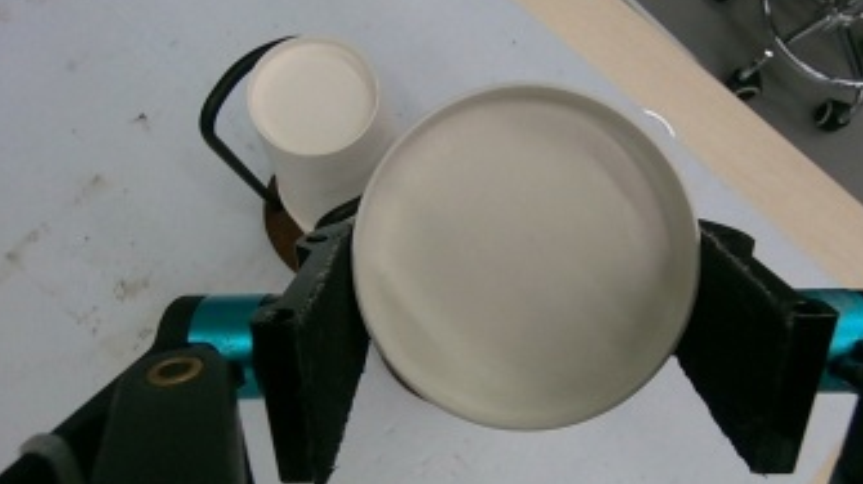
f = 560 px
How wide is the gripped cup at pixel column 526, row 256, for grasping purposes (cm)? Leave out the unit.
5.8
